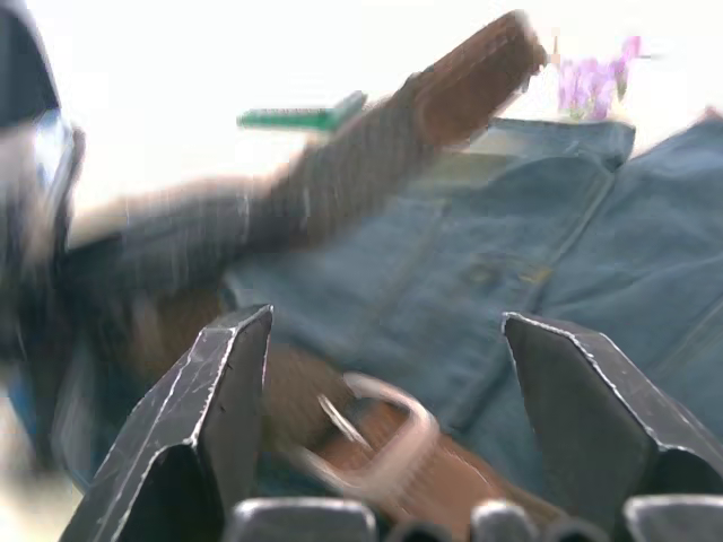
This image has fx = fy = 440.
The camera sees the silver buckle at pixel [379, 440] at a depth of 145 millimetres.
The distance from the camera to point [321, 291] exceeds that to point [480, 479] by 123 millimetres.
Along the camera's viewing axis, point [688, 221] is 249 millimetres out.
Seen from the camera, point [710, 195] lies at a depth of 268 millimetres.
